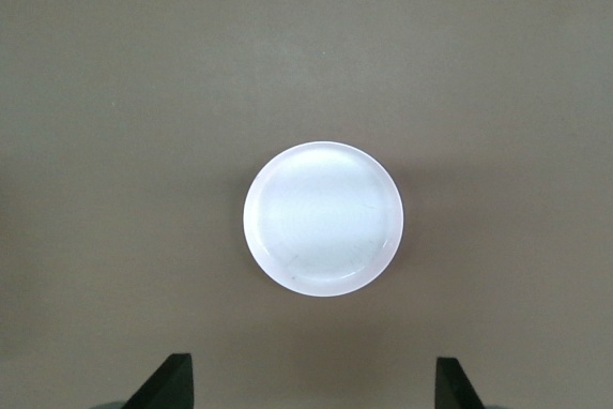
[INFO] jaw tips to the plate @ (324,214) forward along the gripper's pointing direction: 336 millimeters
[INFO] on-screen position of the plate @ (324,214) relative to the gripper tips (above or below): above
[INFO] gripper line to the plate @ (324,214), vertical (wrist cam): up by 23 millimeters
